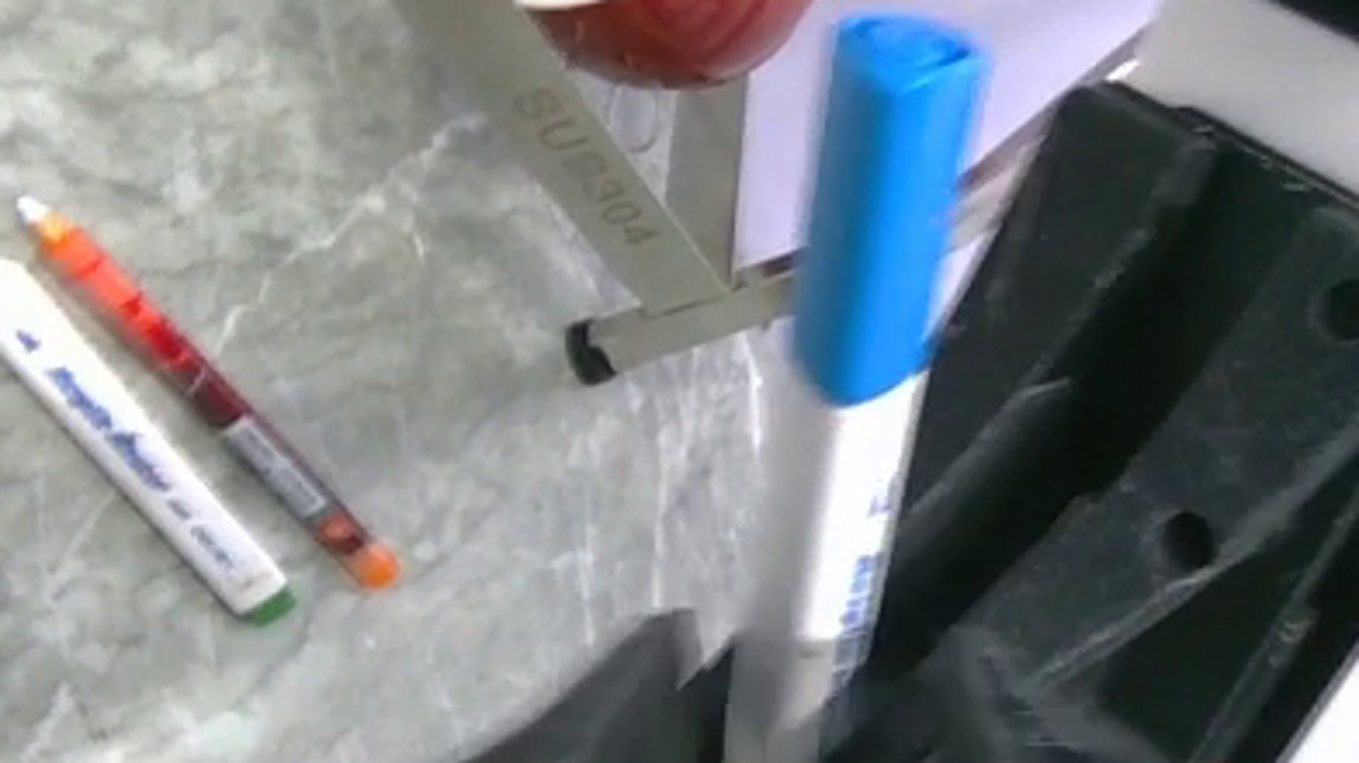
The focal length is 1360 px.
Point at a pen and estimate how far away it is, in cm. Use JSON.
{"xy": [67, 247], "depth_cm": 27.6}
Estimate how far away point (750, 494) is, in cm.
58.5
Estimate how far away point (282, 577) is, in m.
0.30
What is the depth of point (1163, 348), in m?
0.18
